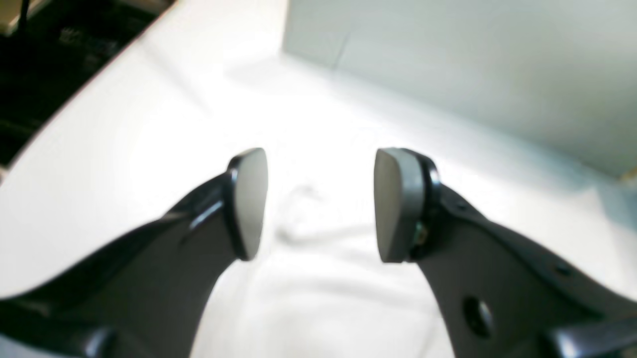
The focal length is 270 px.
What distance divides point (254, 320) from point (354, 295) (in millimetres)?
114

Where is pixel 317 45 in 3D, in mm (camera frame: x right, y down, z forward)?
(-11, -238, 473)

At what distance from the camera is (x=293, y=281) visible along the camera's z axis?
30.5 centimetres

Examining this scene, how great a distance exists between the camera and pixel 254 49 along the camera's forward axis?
0.514m

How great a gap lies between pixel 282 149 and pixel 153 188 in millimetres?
173

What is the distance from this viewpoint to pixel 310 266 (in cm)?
31.9

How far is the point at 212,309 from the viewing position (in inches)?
10.64

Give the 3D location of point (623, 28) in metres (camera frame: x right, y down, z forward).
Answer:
(0.413, -0.212, 0.360)

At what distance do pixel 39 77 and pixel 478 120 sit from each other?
1.047 metres

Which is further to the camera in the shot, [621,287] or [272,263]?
[621,287]

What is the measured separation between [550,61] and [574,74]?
0.165 feet

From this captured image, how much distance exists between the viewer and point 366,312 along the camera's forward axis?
30.6 centimetres

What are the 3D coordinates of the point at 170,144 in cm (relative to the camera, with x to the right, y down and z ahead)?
(-20.2, -4.9, 35.6)

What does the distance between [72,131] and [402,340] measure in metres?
0.467

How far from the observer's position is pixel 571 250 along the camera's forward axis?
435 millimetres

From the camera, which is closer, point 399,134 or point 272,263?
point 272,263

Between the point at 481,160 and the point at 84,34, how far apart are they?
4.219 feet

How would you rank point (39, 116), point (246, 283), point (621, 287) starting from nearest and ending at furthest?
point (246, 283) → point (621, 287) → point (39, 116)

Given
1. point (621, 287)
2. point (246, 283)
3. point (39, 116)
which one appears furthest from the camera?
point (39, 116)

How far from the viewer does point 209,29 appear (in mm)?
515

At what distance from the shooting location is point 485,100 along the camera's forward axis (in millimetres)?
491

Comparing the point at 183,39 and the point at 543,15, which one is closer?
the point at 543,15

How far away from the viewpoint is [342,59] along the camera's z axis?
0.485m
